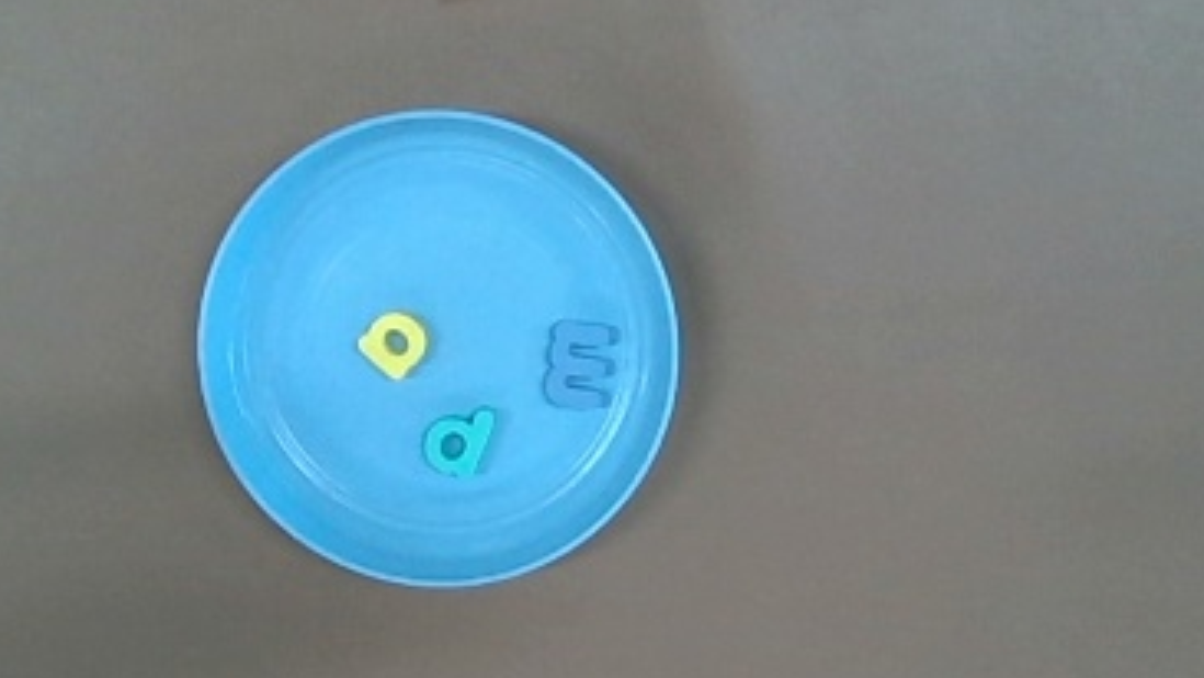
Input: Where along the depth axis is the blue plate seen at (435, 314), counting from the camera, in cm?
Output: 54.1
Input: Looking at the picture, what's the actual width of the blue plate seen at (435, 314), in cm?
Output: 19.6
